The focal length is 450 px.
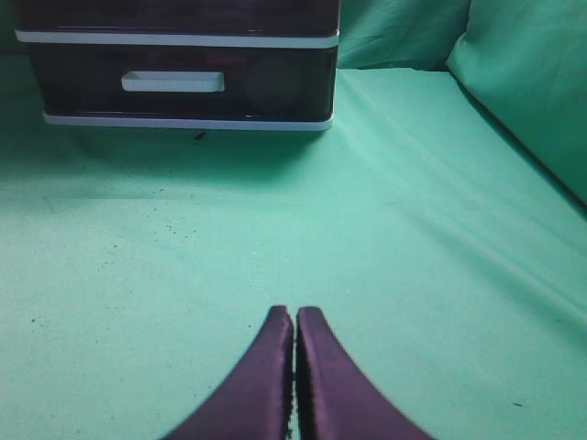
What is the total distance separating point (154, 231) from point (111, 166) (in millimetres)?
95

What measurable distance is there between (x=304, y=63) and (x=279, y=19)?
0.128 feet

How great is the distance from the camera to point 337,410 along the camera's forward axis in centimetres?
7.2

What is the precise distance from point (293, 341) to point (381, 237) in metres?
0.207

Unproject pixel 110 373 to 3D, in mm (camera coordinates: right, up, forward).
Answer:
(-89, -82, 218)

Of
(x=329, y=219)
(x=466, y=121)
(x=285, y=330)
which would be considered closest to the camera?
(x=285, y=330)

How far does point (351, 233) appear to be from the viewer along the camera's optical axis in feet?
0.989

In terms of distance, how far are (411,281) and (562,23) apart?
0.246 meters

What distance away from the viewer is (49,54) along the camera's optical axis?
0.358 meters

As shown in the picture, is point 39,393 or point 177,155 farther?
point 177,155

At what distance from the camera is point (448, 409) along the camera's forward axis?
0.681 ft

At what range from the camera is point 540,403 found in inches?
8.27

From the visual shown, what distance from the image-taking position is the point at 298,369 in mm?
103

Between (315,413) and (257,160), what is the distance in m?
0.307

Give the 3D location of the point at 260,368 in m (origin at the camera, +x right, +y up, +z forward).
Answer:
(-0.006, -0.031, 0.084)

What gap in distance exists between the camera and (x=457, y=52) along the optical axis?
0.532 meters

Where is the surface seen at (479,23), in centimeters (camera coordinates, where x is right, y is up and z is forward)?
(19.9, 19.5, 49.2)

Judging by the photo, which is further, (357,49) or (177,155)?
(357,49)

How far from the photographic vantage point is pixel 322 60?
0.366 m

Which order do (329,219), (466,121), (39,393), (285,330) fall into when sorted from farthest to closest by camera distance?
(466,121), (329,219), (39,393), (285,330)

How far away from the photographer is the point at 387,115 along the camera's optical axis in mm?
440

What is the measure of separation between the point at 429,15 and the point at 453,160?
24.1cm

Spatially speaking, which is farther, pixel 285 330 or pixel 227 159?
pixel 227 159
